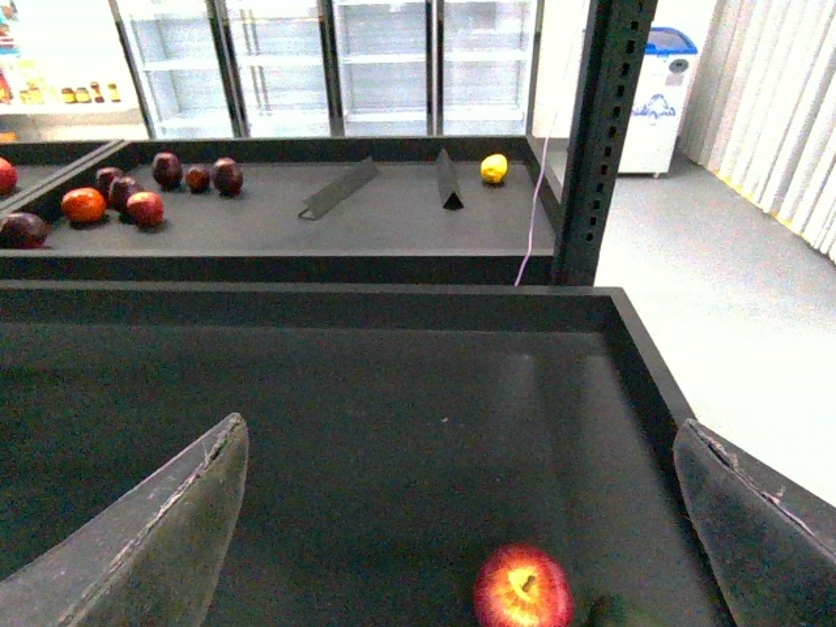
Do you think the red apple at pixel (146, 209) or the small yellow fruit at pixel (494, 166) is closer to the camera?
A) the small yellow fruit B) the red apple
B)
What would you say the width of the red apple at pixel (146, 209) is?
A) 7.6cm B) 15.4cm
A)
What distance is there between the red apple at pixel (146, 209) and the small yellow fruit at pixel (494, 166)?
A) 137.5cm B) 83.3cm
B)
